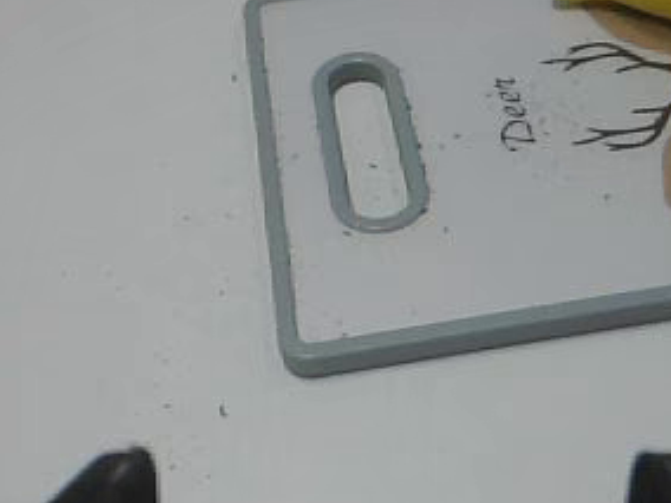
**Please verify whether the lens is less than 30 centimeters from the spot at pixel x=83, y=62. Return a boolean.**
False

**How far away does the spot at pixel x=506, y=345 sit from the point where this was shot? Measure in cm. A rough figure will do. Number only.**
41

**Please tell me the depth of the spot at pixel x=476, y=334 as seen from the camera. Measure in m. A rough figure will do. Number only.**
0.41

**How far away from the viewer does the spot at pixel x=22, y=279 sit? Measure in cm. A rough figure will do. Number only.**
46

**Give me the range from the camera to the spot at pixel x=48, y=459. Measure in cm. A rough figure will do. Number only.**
40

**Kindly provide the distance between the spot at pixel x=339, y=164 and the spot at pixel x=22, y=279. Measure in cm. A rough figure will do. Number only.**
13

